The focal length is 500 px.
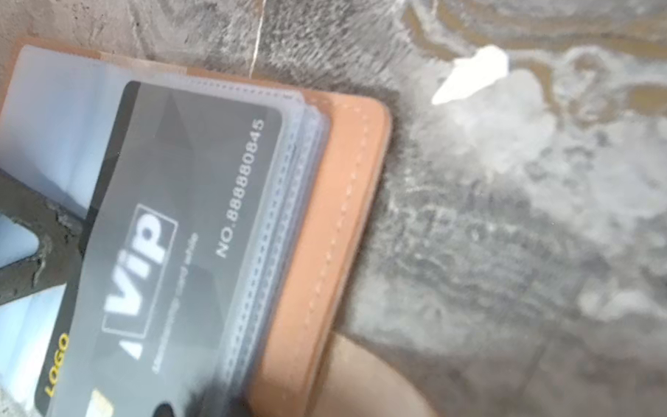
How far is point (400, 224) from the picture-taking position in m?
0.096

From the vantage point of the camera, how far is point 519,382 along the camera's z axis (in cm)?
8.6

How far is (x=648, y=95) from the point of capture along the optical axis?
0.084 meters

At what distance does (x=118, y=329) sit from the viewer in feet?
0.367

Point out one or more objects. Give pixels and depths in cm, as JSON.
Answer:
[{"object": "black Vip card", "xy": [177, 241], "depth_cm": 10.6}]

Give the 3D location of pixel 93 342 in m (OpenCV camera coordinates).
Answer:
(-0.059, 0.031, 0.115)

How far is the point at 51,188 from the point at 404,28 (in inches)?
4.27

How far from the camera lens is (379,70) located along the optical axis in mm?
103

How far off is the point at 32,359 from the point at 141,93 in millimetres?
77

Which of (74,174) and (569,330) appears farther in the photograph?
(74,174)

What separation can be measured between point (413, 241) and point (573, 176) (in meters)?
0.025

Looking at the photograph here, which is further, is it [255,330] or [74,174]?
[74,174]

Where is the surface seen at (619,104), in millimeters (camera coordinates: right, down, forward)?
(40, -15, 85)

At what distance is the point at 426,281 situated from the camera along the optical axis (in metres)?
0.093

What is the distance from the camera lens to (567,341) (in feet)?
0.275

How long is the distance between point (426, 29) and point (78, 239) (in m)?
0.098

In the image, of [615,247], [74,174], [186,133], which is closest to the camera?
[615,247]

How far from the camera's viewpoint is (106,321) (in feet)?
0.374
